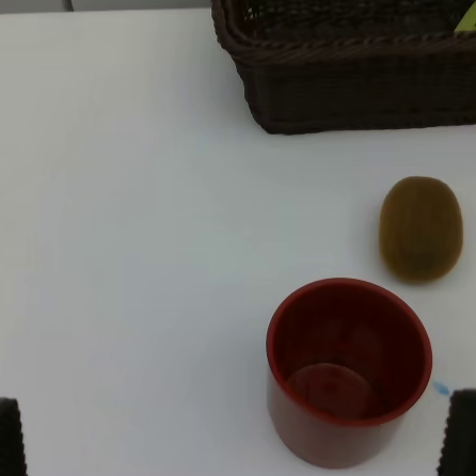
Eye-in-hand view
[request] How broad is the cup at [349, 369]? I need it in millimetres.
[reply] 78 mm
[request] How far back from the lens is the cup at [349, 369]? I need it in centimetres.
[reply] 40.9 cm
